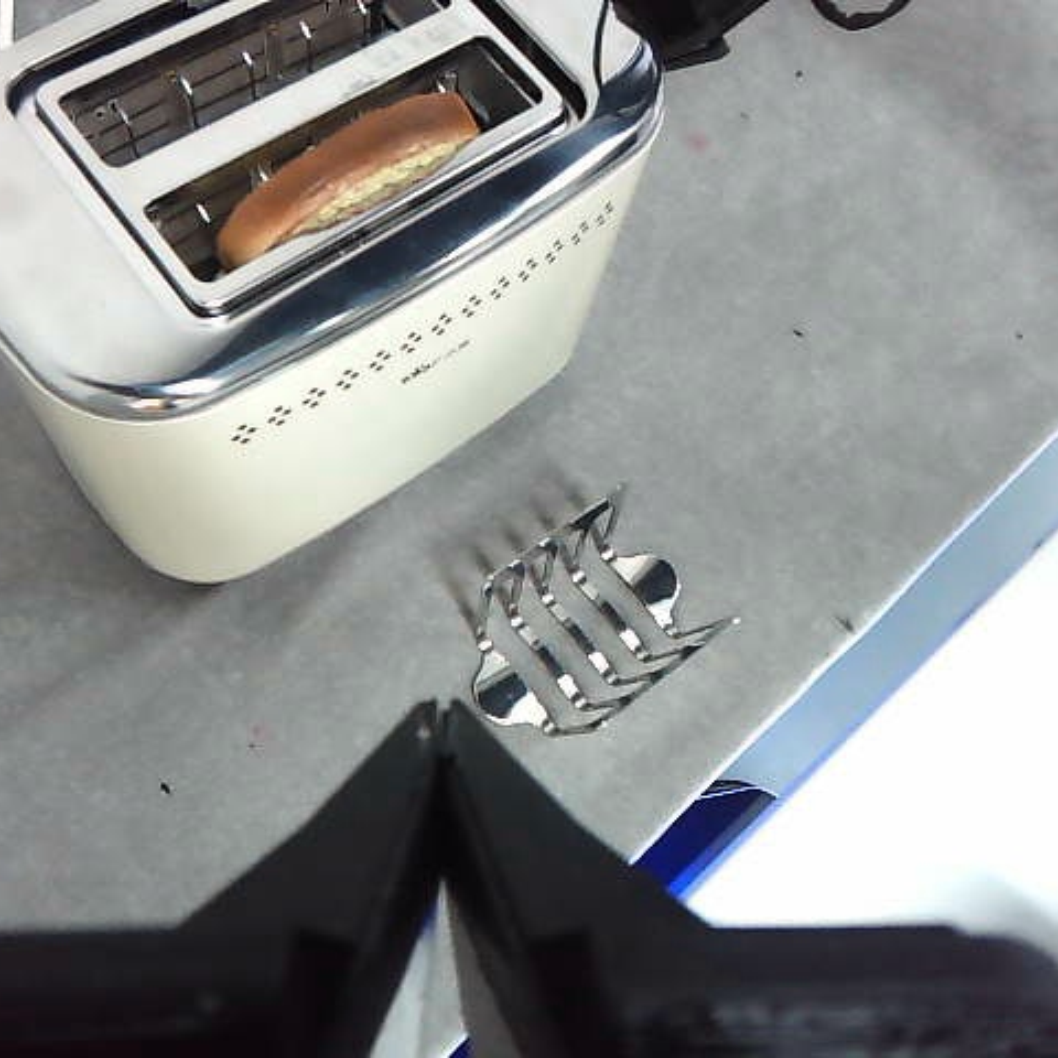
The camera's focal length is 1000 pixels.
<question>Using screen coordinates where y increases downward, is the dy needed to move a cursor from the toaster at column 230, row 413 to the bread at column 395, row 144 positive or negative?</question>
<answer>negative</answer>
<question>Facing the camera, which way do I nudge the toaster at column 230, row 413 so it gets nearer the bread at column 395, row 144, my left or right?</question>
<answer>left</answer>
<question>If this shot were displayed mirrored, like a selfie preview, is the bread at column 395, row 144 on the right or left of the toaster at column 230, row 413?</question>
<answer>left</answer>
